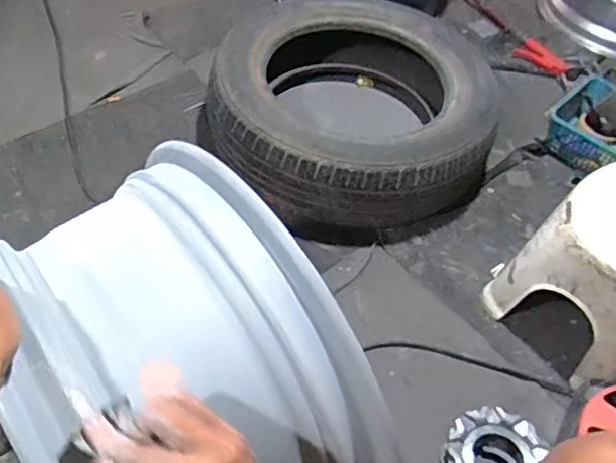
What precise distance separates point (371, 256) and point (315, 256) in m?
0.099

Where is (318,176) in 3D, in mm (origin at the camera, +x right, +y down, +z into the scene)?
(15, -87, 954)

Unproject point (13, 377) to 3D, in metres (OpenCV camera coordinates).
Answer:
(-0.195, 0.097, 0.386)

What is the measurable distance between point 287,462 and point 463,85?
0.801 m

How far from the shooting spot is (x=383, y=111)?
125.4 centimetres

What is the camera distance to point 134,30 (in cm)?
134.0

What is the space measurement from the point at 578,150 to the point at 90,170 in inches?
35.58

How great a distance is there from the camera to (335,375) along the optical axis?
1.522 feet

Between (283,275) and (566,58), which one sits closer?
(283,275)

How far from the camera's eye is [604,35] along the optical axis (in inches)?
53.79

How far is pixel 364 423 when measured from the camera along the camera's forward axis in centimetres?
47.5

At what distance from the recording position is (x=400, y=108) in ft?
4.082

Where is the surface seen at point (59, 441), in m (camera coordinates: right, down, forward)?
(-0.161, 0.136, 0.379)

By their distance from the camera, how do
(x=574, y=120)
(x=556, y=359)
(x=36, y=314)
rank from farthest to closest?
(x=574, y=120), (x=556, y=359), (x=36, y=314)

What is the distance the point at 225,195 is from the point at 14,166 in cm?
73.5

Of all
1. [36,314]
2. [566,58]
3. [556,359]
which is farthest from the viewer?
[566,58]

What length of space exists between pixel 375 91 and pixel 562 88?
40.1 centimetres

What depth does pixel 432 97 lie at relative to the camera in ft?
4.035

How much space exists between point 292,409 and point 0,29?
1281 millimetres

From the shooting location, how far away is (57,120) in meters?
1.150

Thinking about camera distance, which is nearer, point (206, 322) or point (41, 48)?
point (206, 322)

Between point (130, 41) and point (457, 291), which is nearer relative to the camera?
point (457, 291)

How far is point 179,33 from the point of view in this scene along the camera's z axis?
1.369 m
